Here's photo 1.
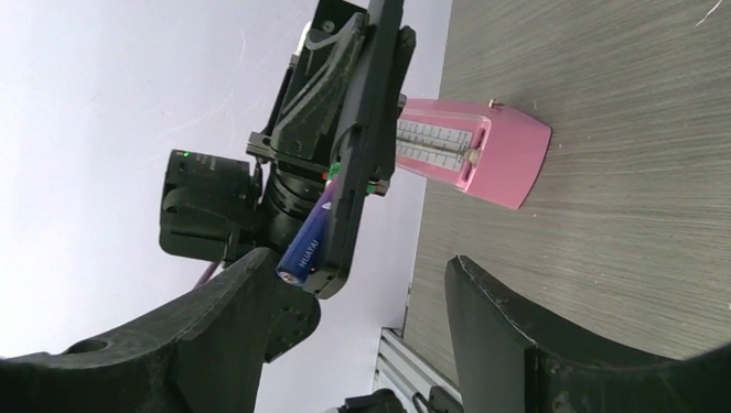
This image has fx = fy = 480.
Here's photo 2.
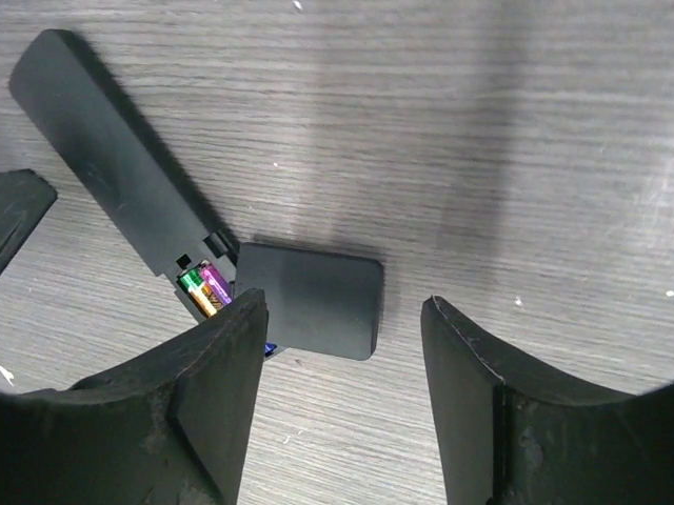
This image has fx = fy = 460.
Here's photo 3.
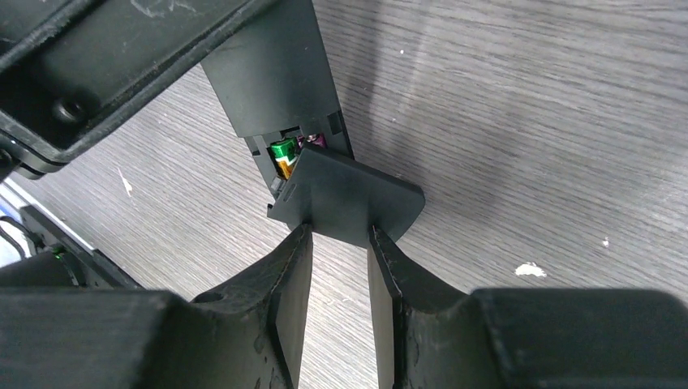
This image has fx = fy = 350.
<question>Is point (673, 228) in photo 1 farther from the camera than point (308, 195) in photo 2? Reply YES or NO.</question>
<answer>YES</answer>
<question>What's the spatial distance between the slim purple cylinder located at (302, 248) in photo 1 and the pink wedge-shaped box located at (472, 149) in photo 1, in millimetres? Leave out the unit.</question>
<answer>354</answer>
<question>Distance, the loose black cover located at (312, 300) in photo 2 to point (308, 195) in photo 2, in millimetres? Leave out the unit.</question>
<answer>39</answer>
